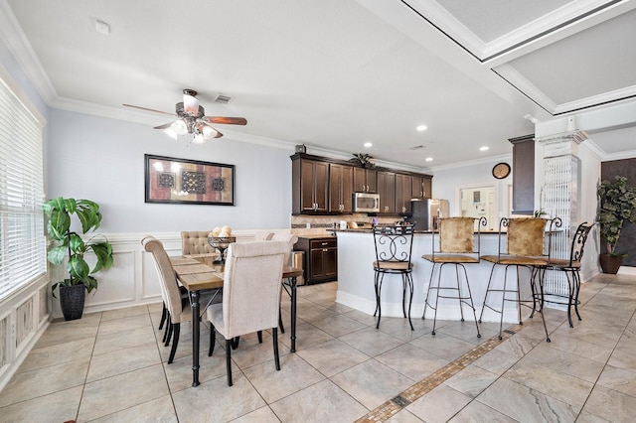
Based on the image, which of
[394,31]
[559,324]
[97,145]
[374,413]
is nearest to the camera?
[374,413]

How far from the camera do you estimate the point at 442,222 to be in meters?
2.96

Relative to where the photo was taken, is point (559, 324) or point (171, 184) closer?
point (559, 324)

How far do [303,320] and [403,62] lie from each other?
9.40 feet

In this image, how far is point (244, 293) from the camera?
206 cm

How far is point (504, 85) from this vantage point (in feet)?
9.78

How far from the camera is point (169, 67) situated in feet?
8.94

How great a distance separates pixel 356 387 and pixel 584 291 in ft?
15.2

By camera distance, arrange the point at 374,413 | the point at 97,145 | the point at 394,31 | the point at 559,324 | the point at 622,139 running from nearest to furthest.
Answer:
1. the point at 374,413
2. the point at 394,31
3. the point at 559,324
4. the point at 97,145
5. the point at 622,139

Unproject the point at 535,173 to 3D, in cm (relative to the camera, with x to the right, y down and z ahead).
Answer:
(314, -55, 416)

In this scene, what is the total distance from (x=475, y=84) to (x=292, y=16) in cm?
211

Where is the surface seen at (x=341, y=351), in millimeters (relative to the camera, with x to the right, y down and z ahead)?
(205, 1226, 2529)

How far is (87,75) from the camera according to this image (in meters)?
2.92

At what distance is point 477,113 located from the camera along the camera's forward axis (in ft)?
12.8

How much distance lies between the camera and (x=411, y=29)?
81.7 inches

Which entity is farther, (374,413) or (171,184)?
(171,184)

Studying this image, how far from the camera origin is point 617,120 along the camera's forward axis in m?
3.46

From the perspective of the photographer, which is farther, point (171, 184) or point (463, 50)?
point (171, 184)

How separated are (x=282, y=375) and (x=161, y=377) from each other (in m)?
0.90

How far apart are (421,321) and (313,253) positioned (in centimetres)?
230

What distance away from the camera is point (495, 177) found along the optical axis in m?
6.54

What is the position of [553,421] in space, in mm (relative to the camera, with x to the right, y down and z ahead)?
(1344, 1202, 1646)

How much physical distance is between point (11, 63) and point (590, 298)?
7101 millimetres
